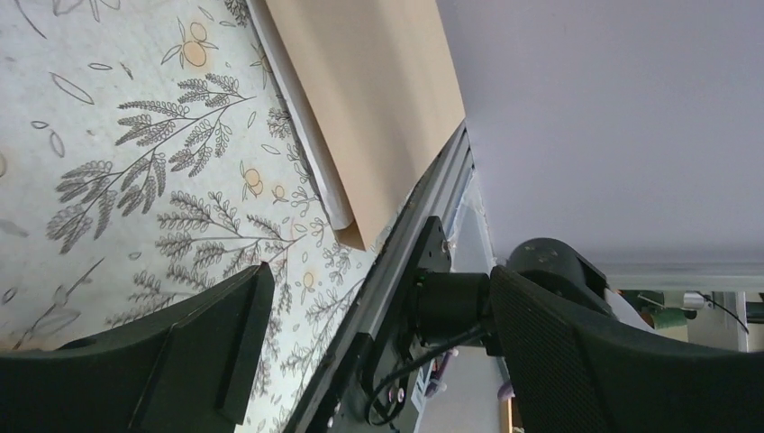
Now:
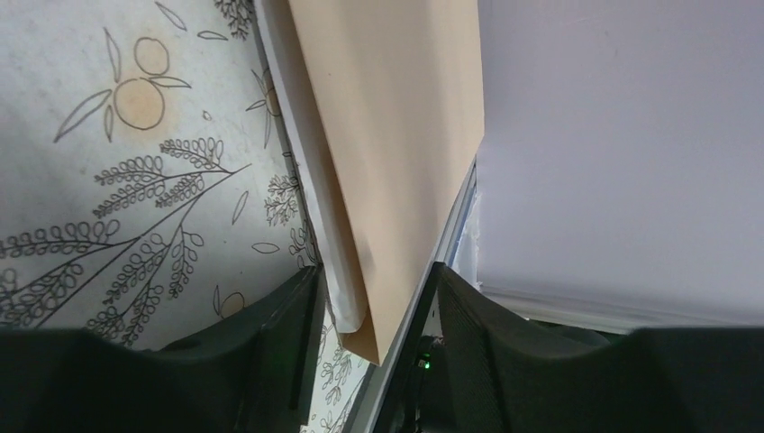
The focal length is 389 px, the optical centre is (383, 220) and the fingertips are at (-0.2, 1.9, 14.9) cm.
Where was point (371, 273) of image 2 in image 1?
[349, 183]
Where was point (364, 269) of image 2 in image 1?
[343, 180]
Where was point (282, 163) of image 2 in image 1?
[276, 101]
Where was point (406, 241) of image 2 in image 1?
[379, 167]
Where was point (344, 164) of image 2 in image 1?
[317, 105]
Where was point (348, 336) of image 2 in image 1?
[341, 232]
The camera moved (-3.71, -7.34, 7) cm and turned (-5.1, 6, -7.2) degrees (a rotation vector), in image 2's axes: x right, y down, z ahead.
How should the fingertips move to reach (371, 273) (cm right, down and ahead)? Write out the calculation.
Match in image 1: (349, 183)
Lens distortion: small
Corrected for the turn = (349, 183) rotated by (5.1, -6, 7.2) degrees = (314, 140)
Parallax in y = 140 − 273 = -133 px
Pixels from centre = 140 − 220 = -80 px
Depth = (focal length × move down − pixels from centre × move ahead) ÷ parallax = (389 × (-7.34) − (-80) × 7) ÷ (-133) = (-2855.26 − (-560)) ÷ (-133) = -2295.26 ÷ (-133) = 17.3 cm
Right of the camera = (x − centre x) × depth ÷ focal length = (371 − 383) × 17.3 ÷ 389 = -0.5 cm
Down from the camera = (y − centre y) × depth ÷ focal length = (273 − 220) × 17.3 ÷ 389 = 2.4 cm
From the fingertips = (right, down, depth) − fingertips = (-0.5, 2.4, 17.3) − (-0.2, 1.9, 14.9) = (-0.3, 0.5, 2.4) cm
Would closing now pinch that exact spot? no
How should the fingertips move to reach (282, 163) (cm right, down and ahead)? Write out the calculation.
Match in image 1: (276, 101)
Lens distortion: small
Corrected for the turn = (276, 101) rotated by (5.1, -6, 7.2) degrees = (246, 41)
Parallax in y = 41 − 163 = -122 px
Pixels from centre = 41 − 220 = -179 px
Depth = (focal length × move down − pixels from centre × move ahead) ÷ parallax = (389 × (-7.34) − (-179) × 7) ÷ (-122) = (-2855.26 − (-1253)) ÷ (-122) = -1602.26 ÷ (-122) = 13.1 cm
Right of the camera = (x − centre x) × depth ÷ focal length = (282 − 383) × 13.1 ÷ 389 = -3.4 cm
Down from the camera = (y − centre y) × depth ÷ focal length = (163 − 220) × 13.1 ÷ 389 = -1.9 cm
From the fingertips = (right, down, depth) − fingertips = (-3.4, -1.9, 13.1) − (-0.2, 1.9, 14.9) = (-3.2, -3.8, -1.8) cm
Would closing now pinch that exact spot? no
